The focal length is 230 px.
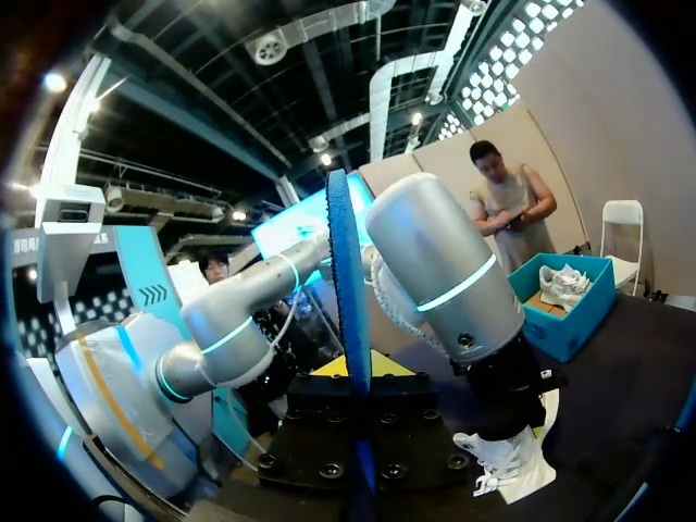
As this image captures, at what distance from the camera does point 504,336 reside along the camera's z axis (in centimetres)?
17.0

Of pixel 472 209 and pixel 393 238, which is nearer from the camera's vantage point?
pixel 393 238

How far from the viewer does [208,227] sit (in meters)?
5.02

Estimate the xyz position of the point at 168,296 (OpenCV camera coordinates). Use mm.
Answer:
(-2158, 317, 1827)

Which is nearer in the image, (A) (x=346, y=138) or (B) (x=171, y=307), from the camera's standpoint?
(B) (x=171, y=307)

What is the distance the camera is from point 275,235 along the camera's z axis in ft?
5.98

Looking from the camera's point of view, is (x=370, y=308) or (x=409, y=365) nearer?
(x=409, y=365)

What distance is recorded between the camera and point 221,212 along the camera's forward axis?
191.95 inches

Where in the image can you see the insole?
(349, 315)

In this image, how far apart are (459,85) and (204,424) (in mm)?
6267

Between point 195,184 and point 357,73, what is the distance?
4.01m

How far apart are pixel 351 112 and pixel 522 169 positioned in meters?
4.72

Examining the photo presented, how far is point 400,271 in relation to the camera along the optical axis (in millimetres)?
203

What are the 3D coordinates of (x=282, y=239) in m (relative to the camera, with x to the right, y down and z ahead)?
(-0.683, -0.233, 1.829)

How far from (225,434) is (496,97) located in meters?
6.68

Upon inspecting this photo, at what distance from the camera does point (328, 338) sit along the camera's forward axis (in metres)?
2.27

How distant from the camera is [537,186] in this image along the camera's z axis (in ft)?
3.22

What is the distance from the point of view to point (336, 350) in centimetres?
226.8
